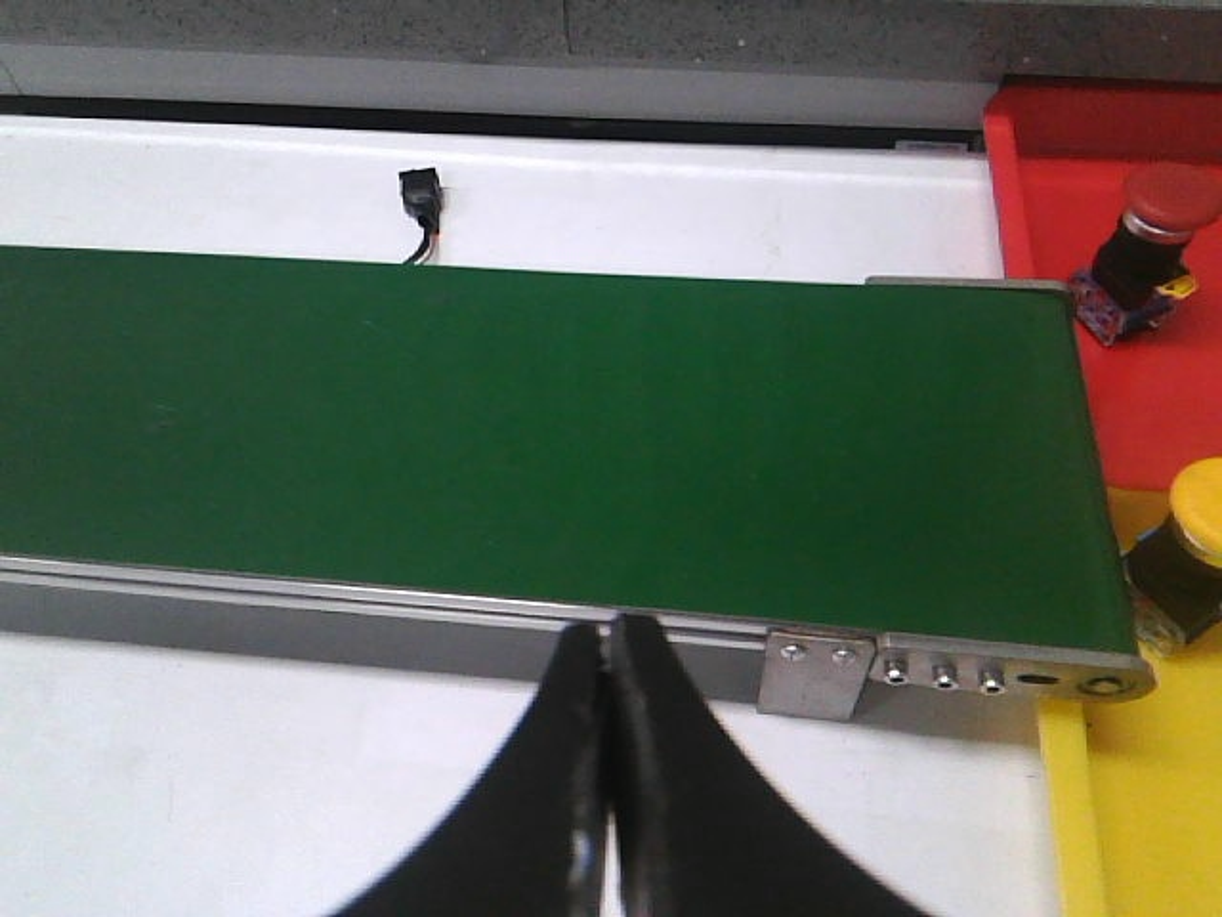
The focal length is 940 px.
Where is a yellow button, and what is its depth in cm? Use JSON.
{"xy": [1198, 486], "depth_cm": 30.5}
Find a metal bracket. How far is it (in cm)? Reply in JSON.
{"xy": [816, 673], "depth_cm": 31.0}
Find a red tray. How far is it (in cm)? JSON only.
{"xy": [1066, 142], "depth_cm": 50.0}
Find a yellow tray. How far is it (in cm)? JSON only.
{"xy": [1135, 768], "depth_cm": 32.5}
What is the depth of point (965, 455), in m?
0.33
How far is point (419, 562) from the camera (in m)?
0.32
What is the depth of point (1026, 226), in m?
0.44
